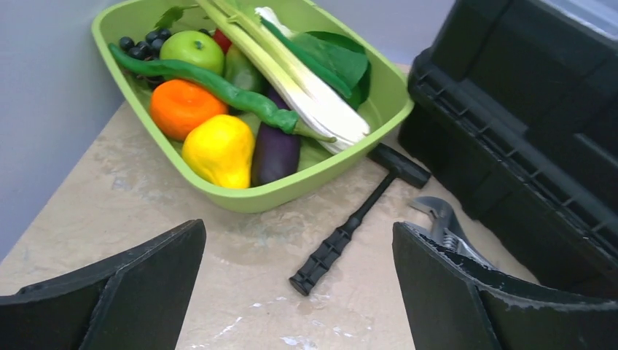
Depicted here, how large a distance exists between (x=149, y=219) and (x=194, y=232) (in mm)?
220

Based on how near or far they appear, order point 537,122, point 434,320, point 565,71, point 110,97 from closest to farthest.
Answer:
1. point 434,320
2. point 565,71
3. point 537,122
4. point 110,97

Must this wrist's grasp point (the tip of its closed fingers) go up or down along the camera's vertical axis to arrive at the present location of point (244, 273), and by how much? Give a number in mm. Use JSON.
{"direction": "down", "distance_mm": 68}

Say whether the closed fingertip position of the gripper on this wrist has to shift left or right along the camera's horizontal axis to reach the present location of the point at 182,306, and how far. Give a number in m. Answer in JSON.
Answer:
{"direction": "left", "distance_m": 0.044}

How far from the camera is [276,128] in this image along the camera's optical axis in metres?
0.342

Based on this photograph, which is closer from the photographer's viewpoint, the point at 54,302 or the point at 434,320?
the point at 54,302

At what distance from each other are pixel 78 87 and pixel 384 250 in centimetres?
39.5

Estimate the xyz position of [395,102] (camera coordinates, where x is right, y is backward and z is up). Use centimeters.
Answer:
(9.9, -37.8, 8.9)

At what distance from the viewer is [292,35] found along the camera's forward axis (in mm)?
431

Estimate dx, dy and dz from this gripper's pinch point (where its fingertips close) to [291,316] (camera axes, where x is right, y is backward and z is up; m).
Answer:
(-0.012, -0.134, -0.102)

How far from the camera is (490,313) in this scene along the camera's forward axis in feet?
0.224

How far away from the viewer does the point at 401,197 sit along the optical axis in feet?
1.203

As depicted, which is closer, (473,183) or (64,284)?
(64,284)

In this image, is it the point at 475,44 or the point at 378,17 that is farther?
the point at 378,17

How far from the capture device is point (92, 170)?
1.135 ft

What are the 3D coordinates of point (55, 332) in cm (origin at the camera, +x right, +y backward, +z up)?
(-5.1, -6.2, -3.1)

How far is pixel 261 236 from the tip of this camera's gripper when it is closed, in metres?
0.184

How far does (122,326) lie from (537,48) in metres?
0.304

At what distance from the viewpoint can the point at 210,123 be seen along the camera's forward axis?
313 mm

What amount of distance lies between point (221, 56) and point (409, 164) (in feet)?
0.884

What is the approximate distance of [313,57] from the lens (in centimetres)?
39.5

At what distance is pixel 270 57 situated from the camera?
37.2 centimetres

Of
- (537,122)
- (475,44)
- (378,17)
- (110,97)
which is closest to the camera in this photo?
(537,122)

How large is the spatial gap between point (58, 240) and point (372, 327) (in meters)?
0.308

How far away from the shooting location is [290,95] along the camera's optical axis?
0.356 m

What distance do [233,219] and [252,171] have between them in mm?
55

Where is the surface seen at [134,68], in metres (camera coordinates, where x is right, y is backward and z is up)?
(-0.205, -0.359, 0.124)
